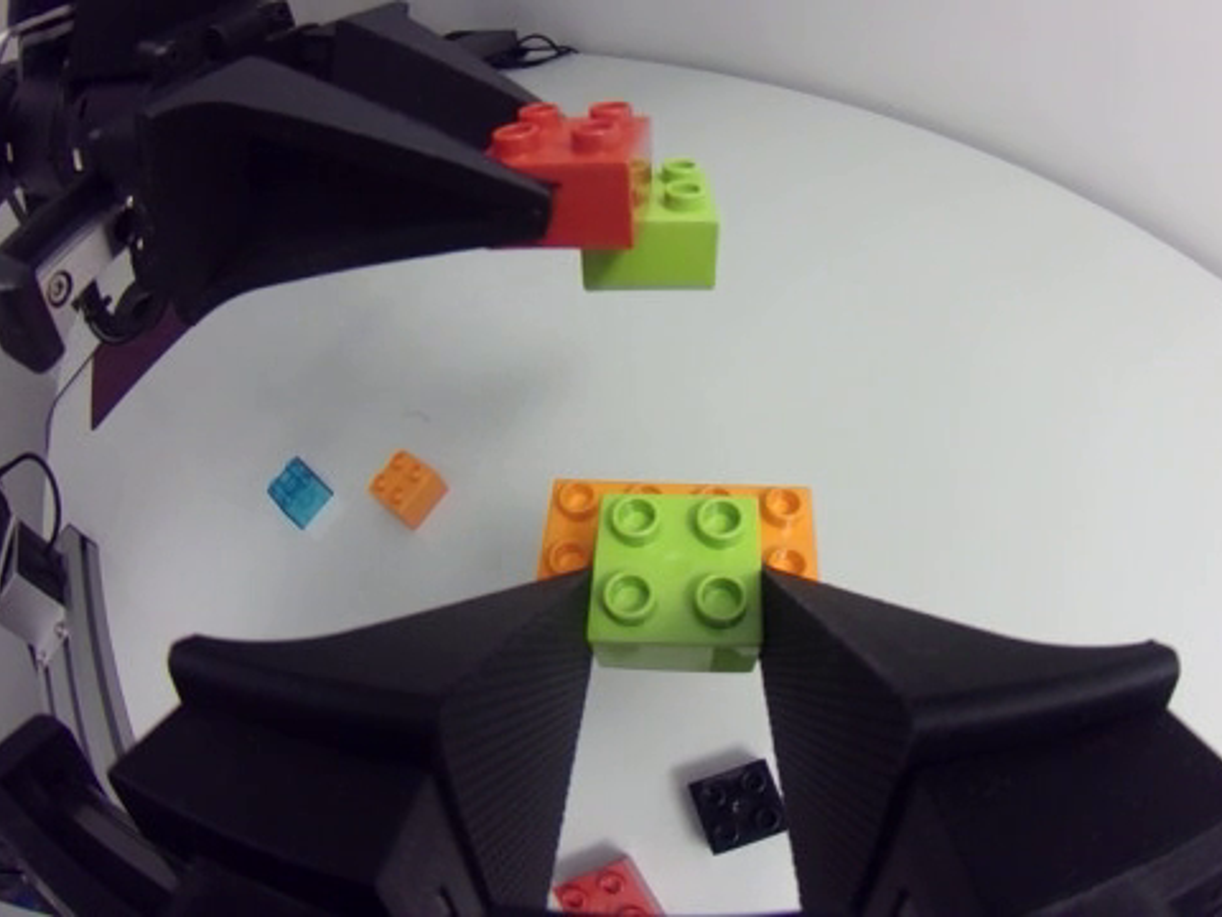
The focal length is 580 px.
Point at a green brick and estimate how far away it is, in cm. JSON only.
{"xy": [673, 615], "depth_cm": 10.1}
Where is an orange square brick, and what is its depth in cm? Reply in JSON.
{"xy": [408, 485], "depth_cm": 28.3}
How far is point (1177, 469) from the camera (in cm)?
26.0
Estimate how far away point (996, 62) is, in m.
0.43
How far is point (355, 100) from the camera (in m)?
0.08
